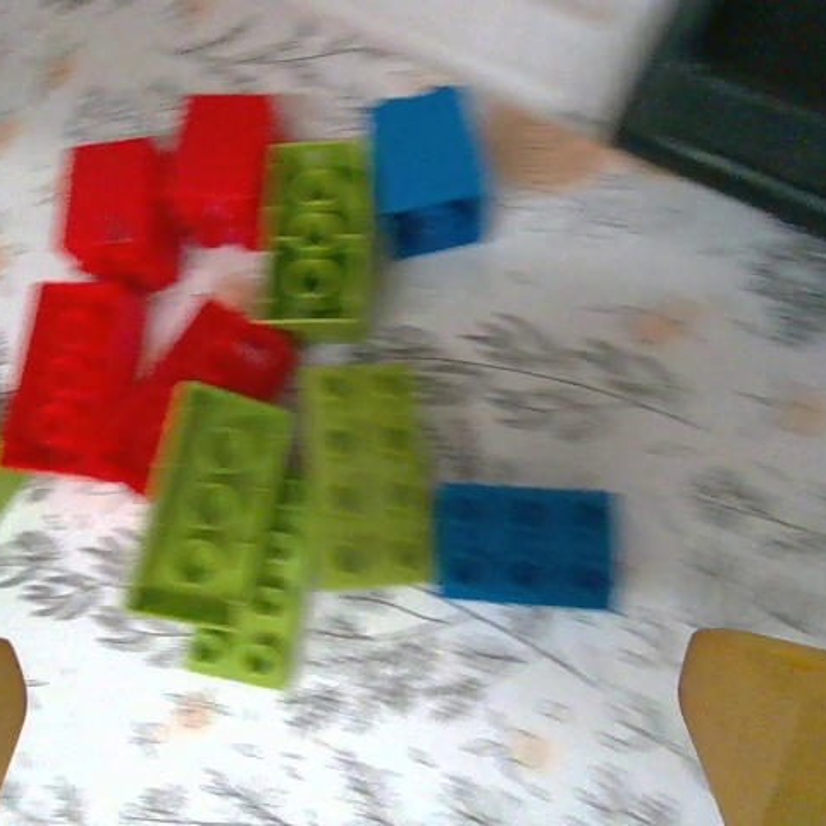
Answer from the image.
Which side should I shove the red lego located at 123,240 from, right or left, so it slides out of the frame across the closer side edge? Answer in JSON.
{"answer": "right"}
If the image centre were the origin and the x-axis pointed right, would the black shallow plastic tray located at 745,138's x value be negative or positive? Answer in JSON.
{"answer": "positive"}
